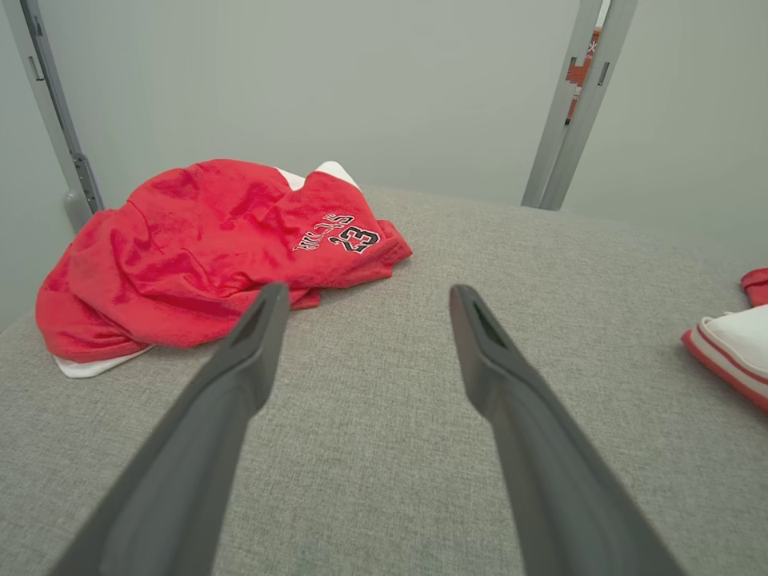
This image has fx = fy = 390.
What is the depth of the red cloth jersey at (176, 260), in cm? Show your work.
Actual span ≈ 24.2 cm
Edge pixels: (36, 307), (363, 198)
Span in the image = sqrt((363 - 36)^2 + (307 - 198)^2) = 345 px
Depth = focal length * actual span / span in the image = 390 * 24.2 / 345 = 27.4 cm
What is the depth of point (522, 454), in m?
0.07
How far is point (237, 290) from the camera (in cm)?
25.0
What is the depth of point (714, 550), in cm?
16.0
